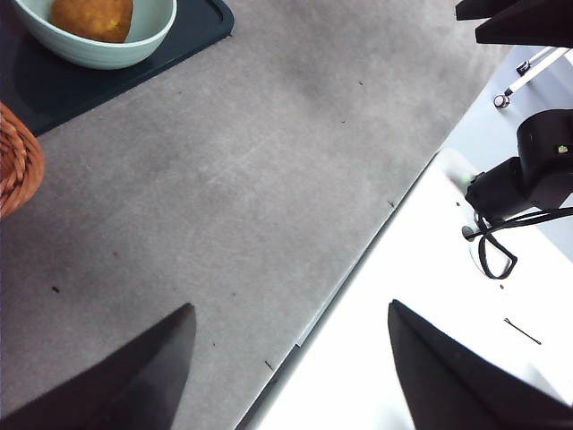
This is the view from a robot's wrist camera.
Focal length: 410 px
If this picture were projected onto a translucent screen, which side would the small orange-brown oval fruit seen at (96,20) be on for someone watching from behind it: right or left?
Answer:
Right
Coming at the small orange-brown oval fruit seen at (96,20) from the side opposite the gripper: is that from the left or right in the image?
Answer:
Left
